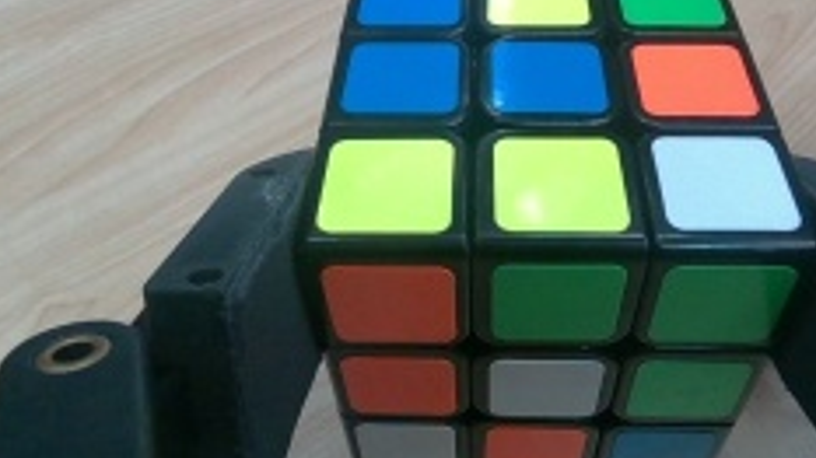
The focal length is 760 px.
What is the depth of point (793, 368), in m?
0.083
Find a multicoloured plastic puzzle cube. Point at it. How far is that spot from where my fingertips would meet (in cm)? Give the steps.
Where the fingertips would meet: at (537, 233), depth ≈ 11.4 cm
Multicoloured plastic puzzle cube: at (558, 246), depth ≈ 7.3 cm
Forward = object depth − fingertip depth = 7.3 − 11.4 = -4.1 cm
Right of the fingertips ≈ -0.1 cm
Down from the fingertips ≈ -0.1 cm
Distance = √(forward² + right² + down²) = √((-4.1)² + (-0.1)² + (-0.1)²) = 4.1 cm
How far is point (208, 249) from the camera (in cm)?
7.1
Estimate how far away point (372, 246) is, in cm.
7.4
